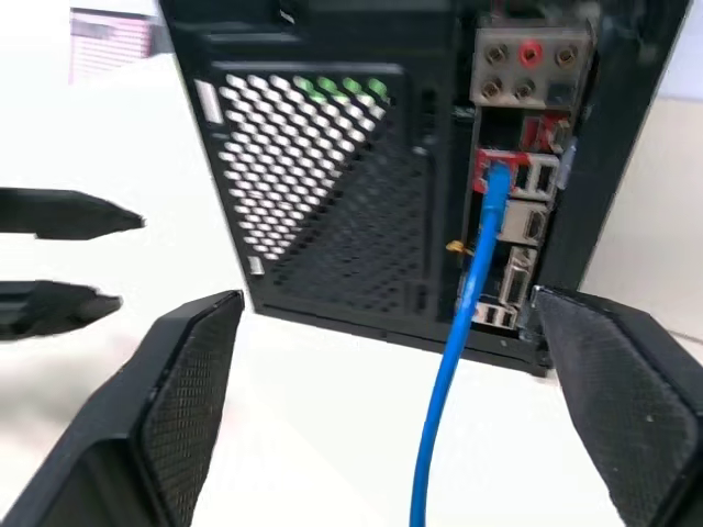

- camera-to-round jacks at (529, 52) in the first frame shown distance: 6 inches.
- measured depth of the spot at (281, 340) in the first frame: 11 inches.
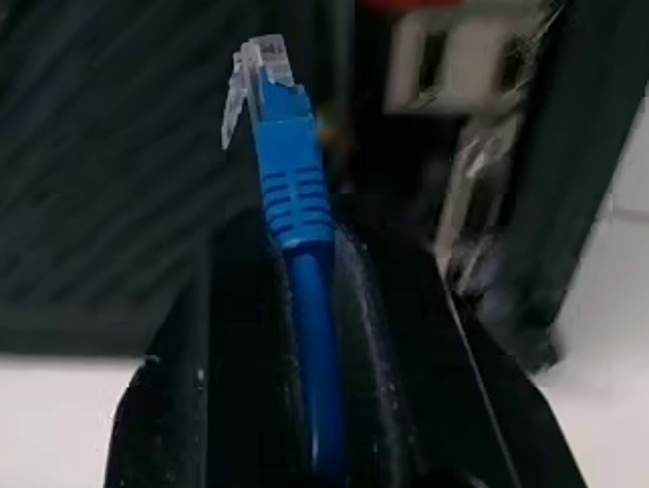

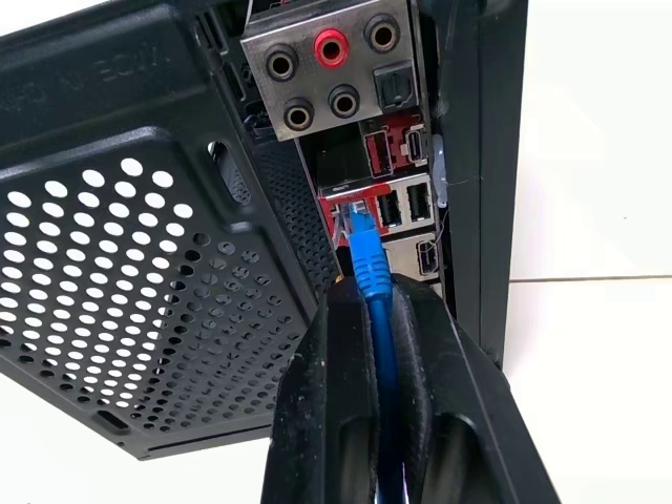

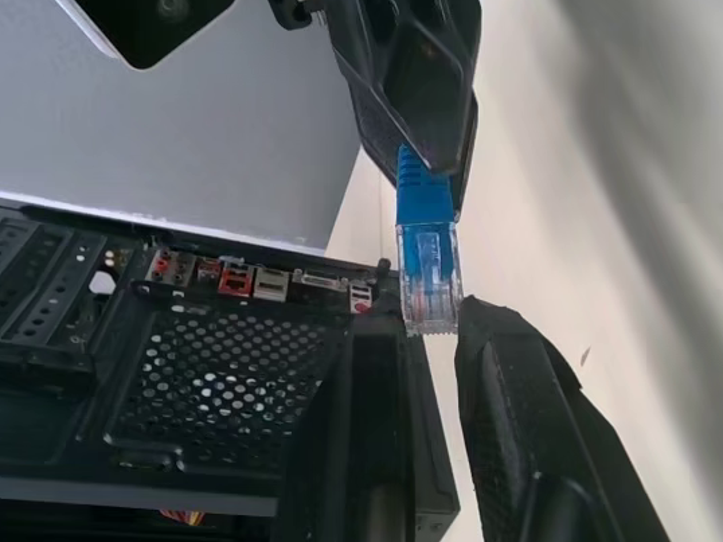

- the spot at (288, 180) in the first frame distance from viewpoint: 8 inches.
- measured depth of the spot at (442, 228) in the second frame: 7 inches.
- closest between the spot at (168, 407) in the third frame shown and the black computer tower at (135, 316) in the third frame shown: The black computer tower at (135, 316) in the third frame shown.
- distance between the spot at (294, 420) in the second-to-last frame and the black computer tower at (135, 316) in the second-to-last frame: 4 inches.
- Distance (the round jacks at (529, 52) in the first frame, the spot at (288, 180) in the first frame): 5 inches.
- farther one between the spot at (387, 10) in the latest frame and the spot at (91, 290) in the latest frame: The spot at (91, 290) in the latest frame.
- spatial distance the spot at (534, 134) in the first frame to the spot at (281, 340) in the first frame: 8 inches.
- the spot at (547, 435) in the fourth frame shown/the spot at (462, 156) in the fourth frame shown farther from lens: The spot at (462, 156) in the fourth frame shown.
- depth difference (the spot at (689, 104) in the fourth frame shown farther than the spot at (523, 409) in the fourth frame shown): 3 inches.
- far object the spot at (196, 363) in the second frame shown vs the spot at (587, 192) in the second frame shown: The spot at (587, 192) in the second frame shown.
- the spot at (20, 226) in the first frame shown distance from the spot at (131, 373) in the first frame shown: 8 inches.
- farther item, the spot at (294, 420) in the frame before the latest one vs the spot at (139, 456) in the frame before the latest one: The spot at (139, 456) in the frame before the latest one.
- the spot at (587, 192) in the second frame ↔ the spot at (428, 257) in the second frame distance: 4 inches.
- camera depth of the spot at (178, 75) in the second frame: 6 inches.
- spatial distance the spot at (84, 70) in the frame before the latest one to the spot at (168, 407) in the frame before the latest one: 6 inches.
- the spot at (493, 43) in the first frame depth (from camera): 6 inches.
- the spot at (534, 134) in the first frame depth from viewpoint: 6 inches.
